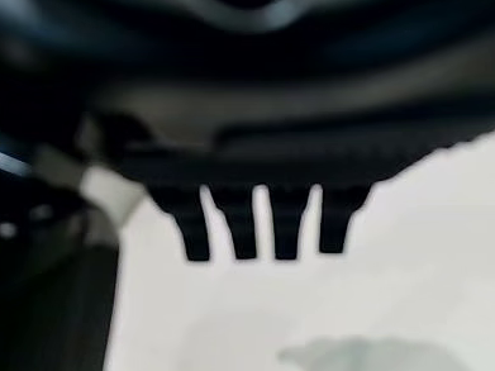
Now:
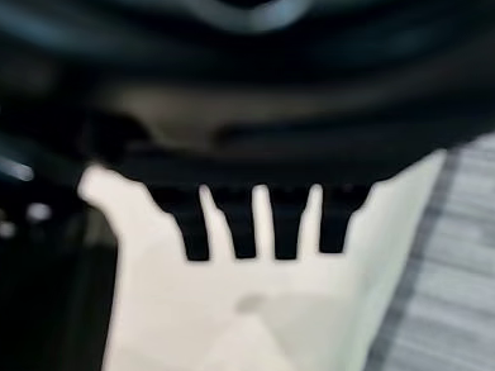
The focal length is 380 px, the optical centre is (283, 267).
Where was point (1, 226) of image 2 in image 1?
on the gripper
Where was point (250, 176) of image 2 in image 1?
on the gripper
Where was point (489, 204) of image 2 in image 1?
out of view
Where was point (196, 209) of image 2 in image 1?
on the gripper
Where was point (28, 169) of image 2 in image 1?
on the gripper
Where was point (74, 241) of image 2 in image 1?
on the gripper
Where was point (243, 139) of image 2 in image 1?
on the gripper
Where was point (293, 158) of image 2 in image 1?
on the gripper
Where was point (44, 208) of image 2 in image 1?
on the gripper
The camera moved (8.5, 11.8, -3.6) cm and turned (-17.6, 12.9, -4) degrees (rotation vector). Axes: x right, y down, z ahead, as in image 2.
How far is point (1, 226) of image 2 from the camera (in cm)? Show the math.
In image 1: it moves with the camera, so can't triangulate
Estimated depth: about 6.5 cm
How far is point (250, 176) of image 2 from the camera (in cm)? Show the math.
In image 1: it moves with the camera, so can't triangulate
Estimated depth: about 7.5 cm
